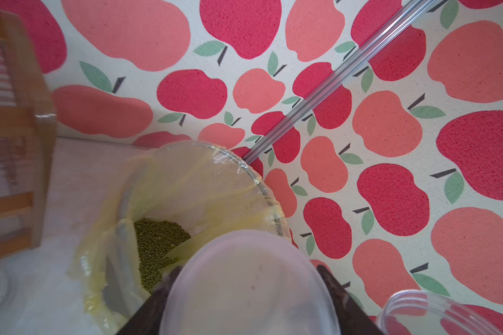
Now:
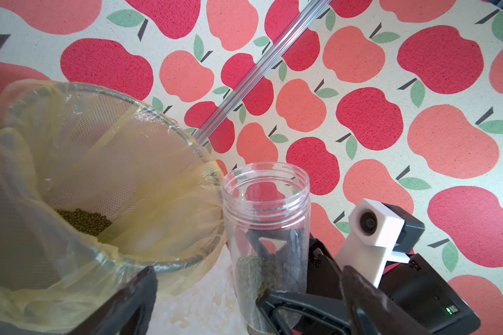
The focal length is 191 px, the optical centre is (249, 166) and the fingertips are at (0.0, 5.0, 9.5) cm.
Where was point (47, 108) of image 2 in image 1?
[148, 174]
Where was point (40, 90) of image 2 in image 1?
[144, 163]
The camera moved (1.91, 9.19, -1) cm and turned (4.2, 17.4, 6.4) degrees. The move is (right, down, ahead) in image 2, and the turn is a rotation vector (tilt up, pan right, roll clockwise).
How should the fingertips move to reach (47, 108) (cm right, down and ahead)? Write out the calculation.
Match in image 1: (148, 174)
Lens distortion: small
Without the rotation = (148, 174) rotated by (-4.2, -17.4, -6.4) degrees = (58, 210)
Disparity in y = 210 − 108 = 102 px
Pixels from centre = 210 − 166 = 44 px
Depth = (focal length × move down − pixels from centre × move ahead) / disparity = (191 × 9.19 − 44 × (-1)) / 102 = (1755.29 − (-44)) / 102 = 1799.29 / 102 = 17.6 cm
Right of the camera ≈ -18.6 cm
Down from the camera ≈ -5.1 cm
Offset = (right, down, depth) − fingertips = (-18.6, -5.1, 17.6) − (0.0, 5.0, 9.5) = (-18.6, -10.1, 8.1) cm
Between the fingers? no
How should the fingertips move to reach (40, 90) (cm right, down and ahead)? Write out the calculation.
Match in image 1: (144, 163)
Lens distortion: small
Without the rotation = (144, 163) rotated by (-4.2, -17.4, -6.4) degrees = (51, 197)
Disparity in y = 197 − 90 = 107 px
Pixels from centre = 197 − 166 = 31 px
Depth = (focal length × move down − pixels from centre × move ahead) / disparity = (191 × 9.19 − 31 × (-1)) / 107 = (1755.29 − (-31)) / 107 = 1786.29 / 107 = 16.7 cm
Right of the camera ≈ -18.3 cm
Down from the camera ≈ -6.3 cm
Offset = (right, down, depth) − fingertips = (-18.3, -6.3, 16.7) − (0.0, 5.0, 9.5) = (-18.3, -11.3, 7.2) cm
Between the fingers? no
